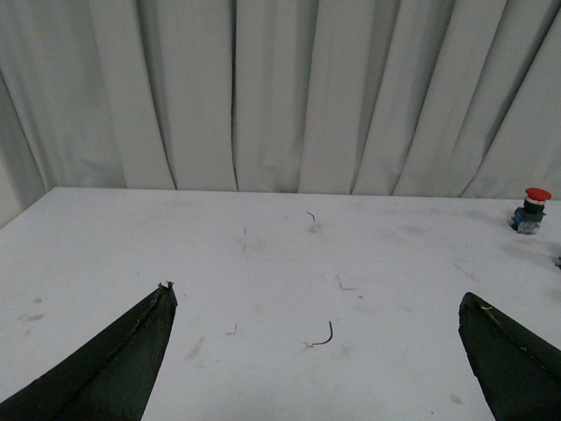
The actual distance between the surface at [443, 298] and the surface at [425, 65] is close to 367 mm.
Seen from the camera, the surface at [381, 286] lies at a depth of 482 mm.
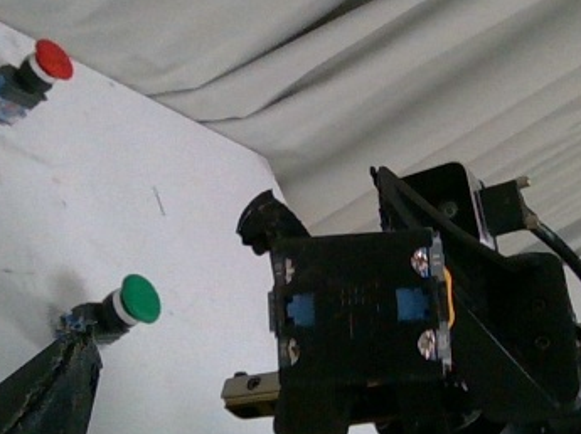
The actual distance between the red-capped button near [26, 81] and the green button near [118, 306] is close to 204 mm.
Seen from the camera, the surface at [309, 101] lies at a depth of 911 mm.
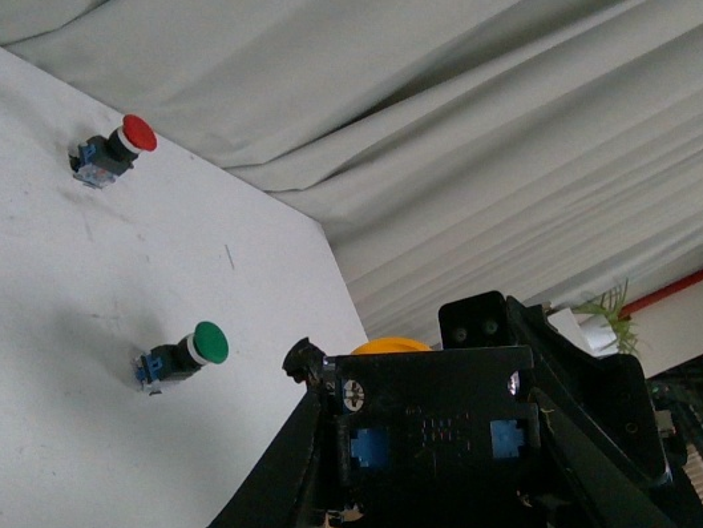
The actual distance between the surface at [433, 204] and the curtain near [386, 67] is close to 409 mm.
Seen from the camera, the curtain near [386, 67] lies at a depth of 664 mm.
